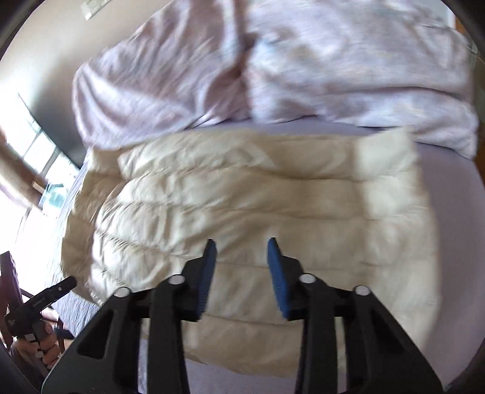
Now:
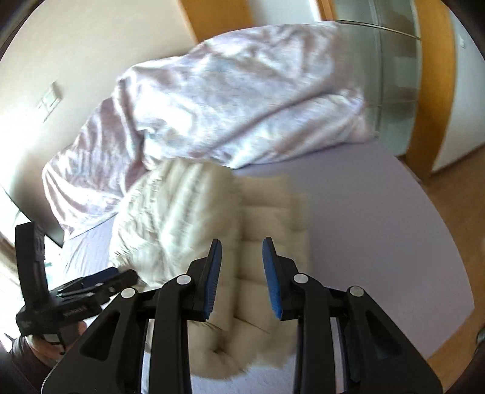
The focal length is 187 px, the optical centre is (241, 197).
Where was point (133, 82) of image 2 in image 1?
out of view
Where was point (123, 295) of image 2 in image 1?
on the gripper
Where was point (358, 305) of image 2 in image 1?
on the gripper
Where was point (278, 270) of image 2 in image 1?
on the gripper
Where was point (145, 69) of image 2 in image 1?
out of view
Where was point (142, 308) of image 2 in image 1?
on the gripper
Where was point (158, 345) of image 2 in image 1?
on the gripper
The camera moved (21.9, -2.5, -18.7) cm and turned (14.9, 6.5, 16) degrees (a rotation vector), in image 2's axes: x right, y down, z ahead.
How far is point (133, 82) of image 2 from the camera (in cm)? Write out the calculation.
In image 1: out of view, so can't triangulate
Depth by eye ≈ 35.4 cm
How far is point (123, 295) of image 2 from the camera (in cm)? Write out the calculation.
In image 1: it moves with the camera, so can't triangulate
Depth by eye ≈ 6.0 cm
